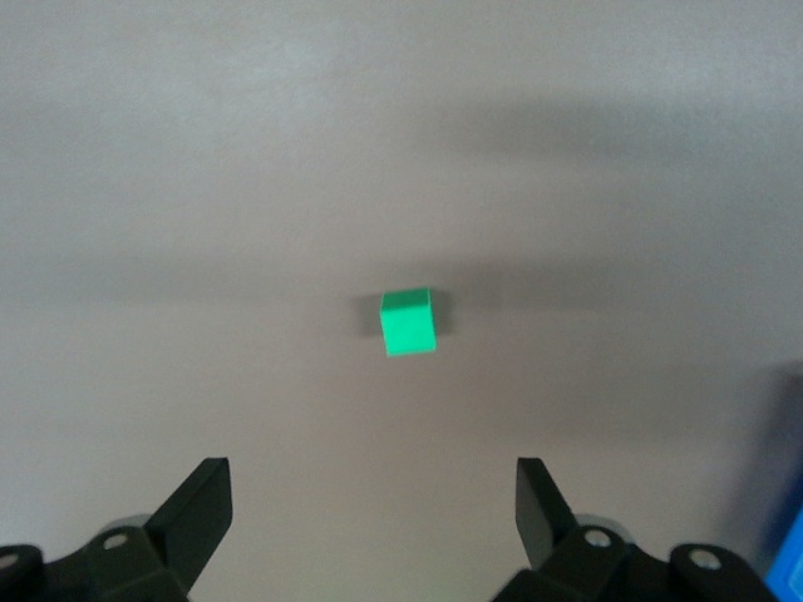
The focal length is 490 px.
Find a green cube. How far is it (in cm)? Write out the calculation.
Location: (405, 314)
Opposite edges: (403, 291), (411, 352)
Span in the image = sqrt((411 - 403)**2 + (352 - 291)**2) = 62 px
True span ~ 4.2 cm
Depth = focal length * true span / span in the image = 490 * 4.2 / 62 = 33.2 cm
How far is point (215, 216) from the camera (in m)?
0.309
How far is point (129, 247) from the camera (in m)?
0.319
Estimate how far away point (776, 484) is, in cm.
37.4
